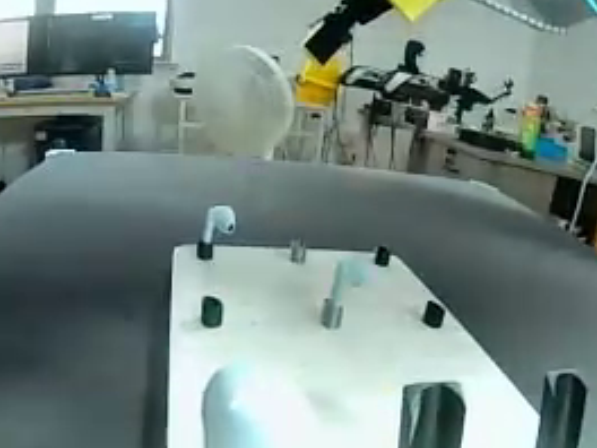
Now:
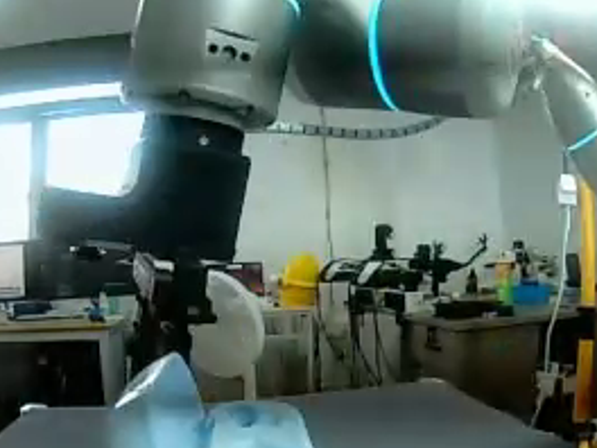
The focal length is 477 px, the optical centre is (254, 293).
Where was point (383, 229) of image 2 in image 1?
[415, 46]
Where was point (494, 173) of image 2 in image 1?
[530, 27]
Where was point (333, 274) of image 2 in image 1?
[355, 80]
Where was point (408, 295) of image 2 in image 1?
[431, 113]
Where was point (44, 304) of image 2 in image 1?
[46, 79]
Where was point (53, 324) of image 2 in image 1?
[55, 98]
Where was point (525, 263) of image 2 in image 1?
[546, 119]
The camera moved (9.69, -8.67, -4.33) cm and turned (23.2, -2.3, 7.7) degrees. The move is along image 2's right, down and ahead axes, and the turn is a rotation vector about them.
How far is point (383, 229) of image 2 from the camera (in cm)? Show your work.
Same point in image 1: (415, 46)
Lens distortion: too large to triangulate
Estimated depth ≈ 210.9 cm
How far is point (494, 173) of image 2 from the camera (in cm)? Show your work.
Same point in image 1: (530, 27)
Lens distortion: too large to triangulate
Estimated depth ≈ 290.8 cm
